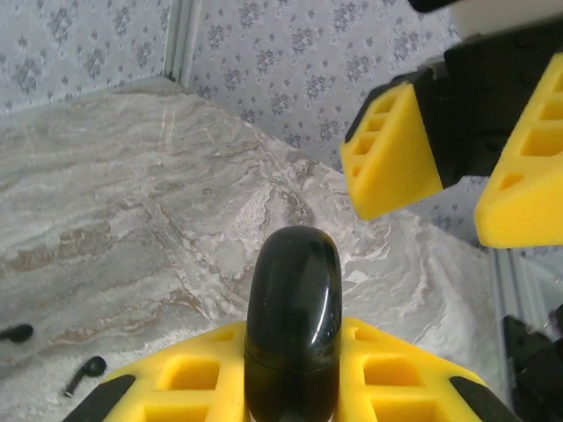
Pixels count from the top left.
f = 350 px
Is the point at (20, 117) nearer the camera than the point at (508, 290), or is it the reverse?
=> point at (20, 117)
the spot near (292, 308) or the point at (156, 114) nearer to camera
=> spot near (292, 308)
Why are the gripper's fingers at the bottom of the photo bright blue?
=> The gripper's fingers are actually yellow, not blue.
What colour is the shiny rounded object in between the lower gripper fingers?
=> Black
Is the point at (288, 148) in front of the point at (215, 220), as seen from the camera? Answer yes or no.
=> No
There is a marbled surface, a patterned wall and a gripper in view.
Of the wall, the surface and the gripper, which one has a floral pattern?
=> Wall
